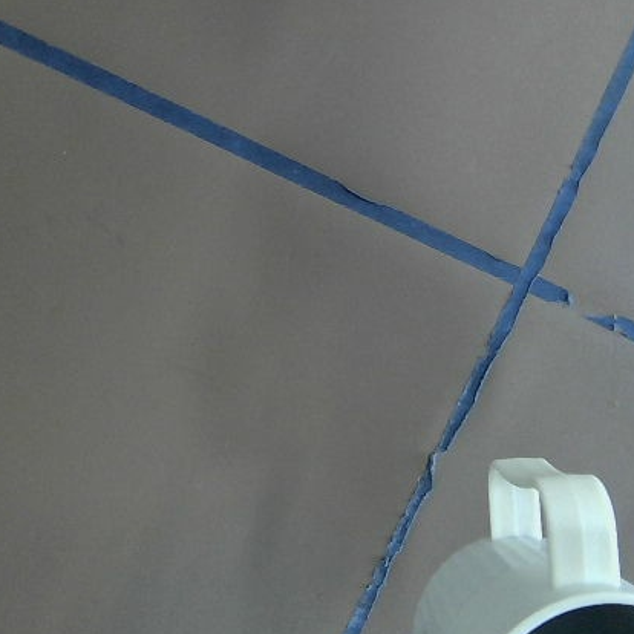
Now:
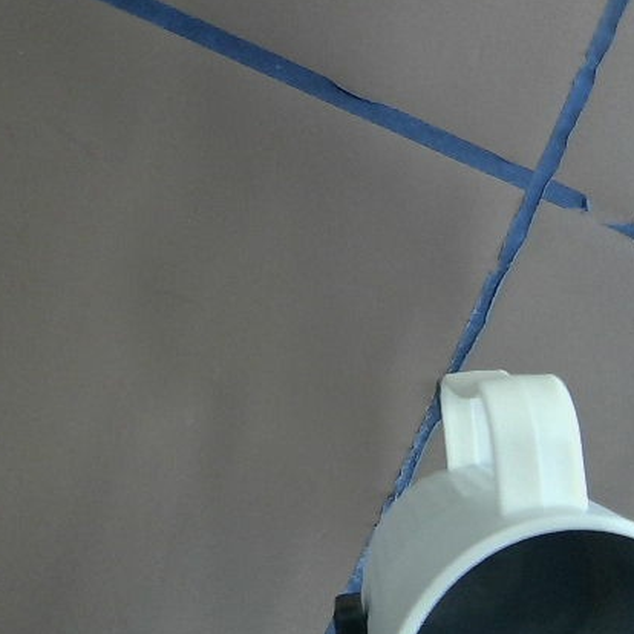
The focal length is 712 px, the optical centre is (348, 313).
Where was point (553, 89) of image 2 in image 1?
[540, 197]
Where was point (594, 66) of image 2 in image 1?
[578, 178]
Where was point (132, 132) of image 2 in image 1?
[162, 225]
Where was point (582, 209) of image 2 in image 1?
[564, 302]
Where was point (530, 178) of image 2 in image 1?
[518, 274]
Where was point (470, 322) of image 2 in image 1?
[461, 401]
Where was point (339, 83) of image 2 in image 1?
[349, 187]
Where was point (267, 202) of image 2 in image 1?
[280, 290]
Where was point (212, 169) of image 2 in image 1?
[232, 259]
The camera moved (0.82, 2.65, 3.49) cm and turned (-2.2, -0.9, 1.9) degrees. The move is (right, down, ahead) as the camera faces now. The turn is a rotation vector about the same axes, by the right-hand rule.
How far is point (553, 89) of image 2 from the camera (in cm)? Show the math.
Same point in image 1: (540, 197)
Lens distortion: small
Without the rotation = (540, 197) rotated by (2.2, 0.9, -1.9) degrees = (549, 162)
Shift in y = 162 - 89 = 73 px
Pixels from centre = 162 - 313 = -151 px
Depth = (focal length * move down - pixels from centre * move ahead) / shift = (712 * 2.65 - (-151) * 3.49) / 73 = (1886.8 - (-526.99)) / 73 = 2413.79 / 73 = 33.1 cm
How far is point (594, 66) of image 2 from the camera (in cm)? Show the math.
Same point in image 1: (578, 178)
Lens distortion: small
Without the rotation = (578, 178) rotated by (2.2, 0.9, -1.9) degrees = (587, 141)
Shift in y = 141 - 66 = 75 px
Pixels from centre = 141 - 313 = -172 px
Depth = (focal length * move down - pixels from centre * move ahead) / shift = (712 * 2.65 - (-172) * 3.49) / 75 = (1886.8 - (-600.28)) / 75 = 2487.08 / 75 = 33.2 cm
